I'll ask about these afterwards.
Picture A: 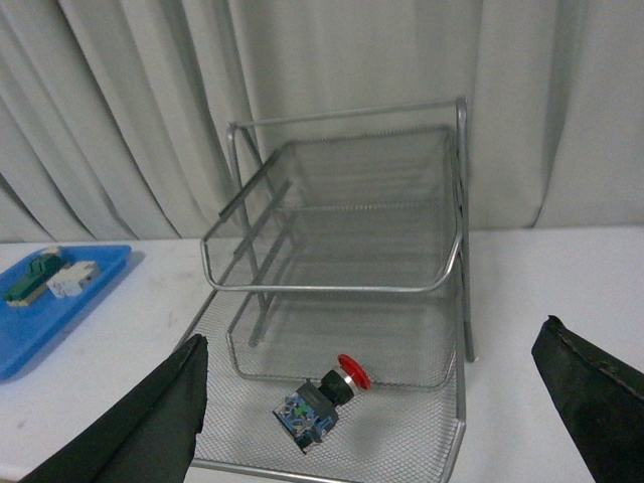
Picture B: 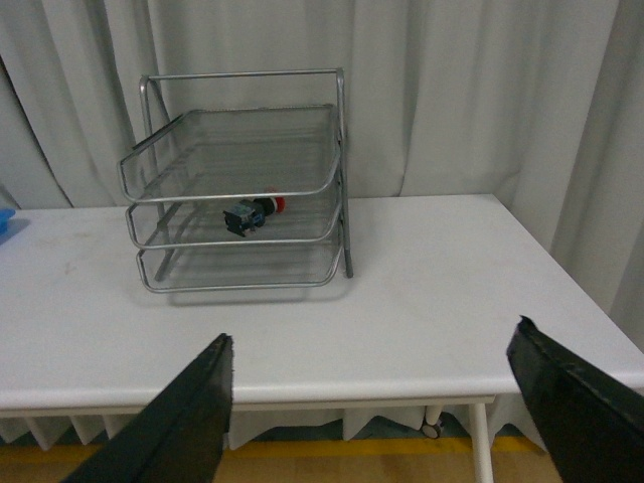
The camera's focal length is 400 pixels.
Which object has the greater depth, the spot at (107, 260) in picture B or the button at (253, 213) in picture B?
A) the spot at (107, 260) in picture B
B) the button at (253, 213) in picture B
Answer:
A) the spot at (107, 260) in picture B
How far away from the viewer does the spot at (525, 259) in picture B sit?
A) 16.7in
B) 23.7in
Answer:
B) 23.7in
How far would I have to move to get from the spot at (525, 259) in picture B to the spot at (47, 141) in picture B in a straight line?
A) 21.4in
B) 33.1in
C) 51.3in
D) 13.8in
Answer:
B) 33.1in
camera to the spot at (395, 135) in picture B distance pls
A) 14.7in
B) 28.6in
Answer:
B) 28.6in
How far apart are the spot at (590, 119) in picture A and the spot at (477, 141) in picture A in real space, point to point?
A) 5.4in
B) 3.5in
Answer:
A) 5.4in
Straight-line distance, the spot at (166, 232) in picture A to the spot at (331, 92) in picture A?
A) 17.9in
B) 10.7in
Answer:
A) 17.9in
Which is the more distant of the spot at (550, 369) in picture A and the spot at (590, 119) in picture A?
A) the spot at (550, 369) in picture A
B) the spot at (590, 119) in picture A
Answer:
B) the spot at (590, 119) in picture A
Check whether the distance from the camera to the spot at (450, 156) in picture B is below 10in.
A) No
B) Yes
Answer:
A) No
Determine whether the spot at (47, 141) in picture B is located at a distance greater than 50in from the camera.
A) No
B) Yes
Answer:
A) No
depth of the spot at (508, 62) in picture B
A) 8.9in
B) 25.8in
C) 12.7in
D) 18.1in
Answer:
B) 25.8in
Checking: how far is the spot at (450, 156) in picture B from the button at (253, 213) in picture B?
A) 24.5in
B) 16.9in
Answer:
B) 16.9in
